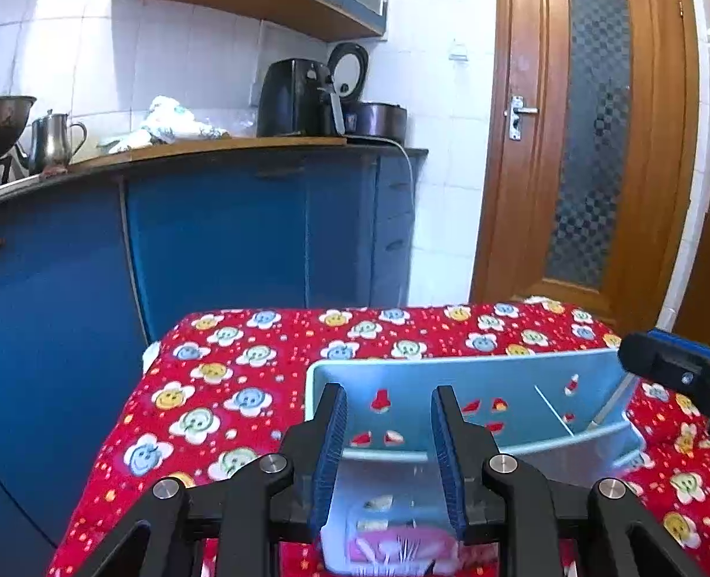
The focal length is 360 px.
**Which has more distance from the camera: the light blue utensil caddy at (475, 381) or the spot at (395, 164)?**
spot at (395, 164)

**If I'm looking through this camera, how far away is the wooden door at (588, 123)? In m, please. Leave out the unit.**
1.057

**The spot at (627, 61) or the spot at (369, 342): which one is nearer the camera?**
spot at (369, 342)

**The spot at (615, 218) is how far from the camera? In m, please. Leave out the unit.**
1.128

